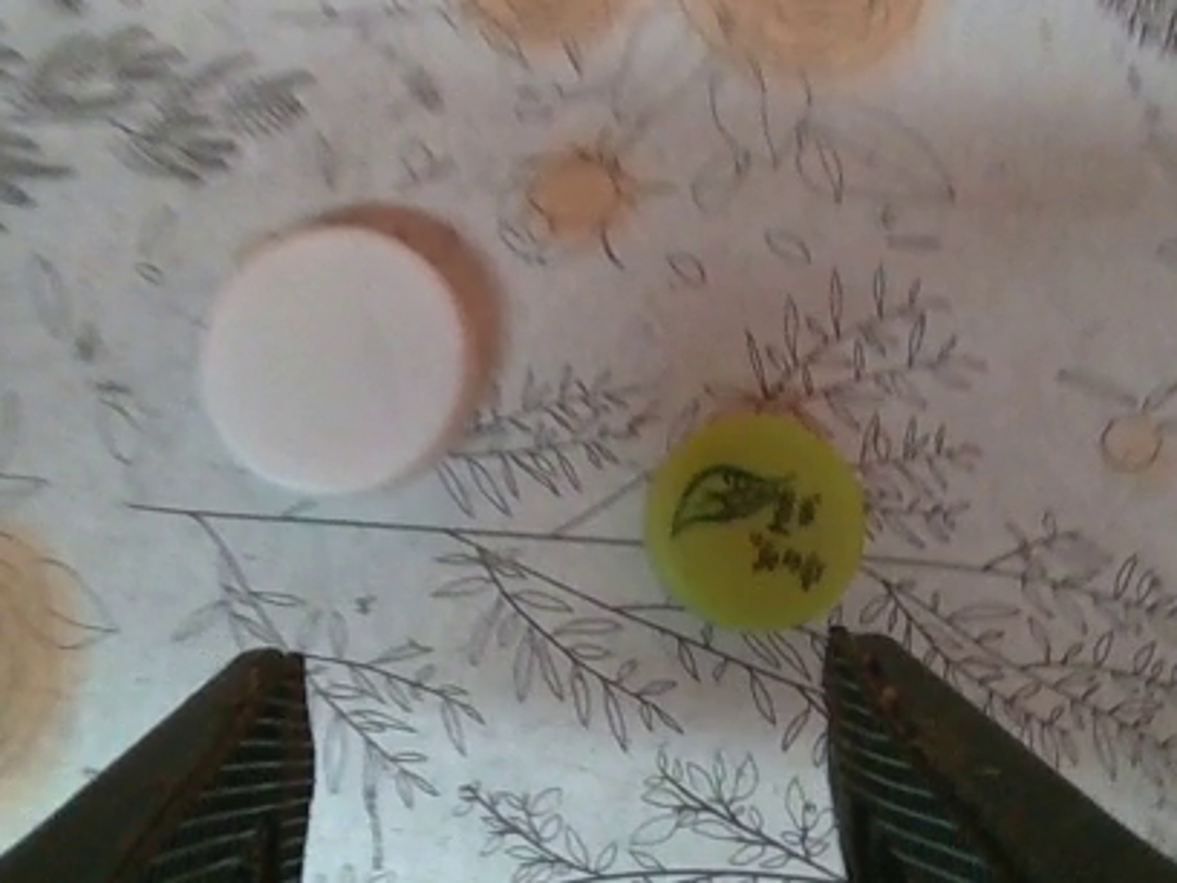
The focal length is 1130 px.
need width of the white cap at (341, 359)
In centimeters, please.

About 3.9 centimeters

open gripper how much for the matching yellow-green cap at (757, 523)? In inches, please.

About 1.1 inches

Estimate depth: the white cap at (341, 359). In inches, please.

About 6.3 inches

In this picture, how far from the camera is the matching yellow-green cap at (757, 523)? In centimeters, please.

About 15.2 centimeters

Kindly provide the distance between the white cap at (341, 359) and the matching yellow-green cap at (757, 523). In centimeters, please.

About 6.2 centimeters

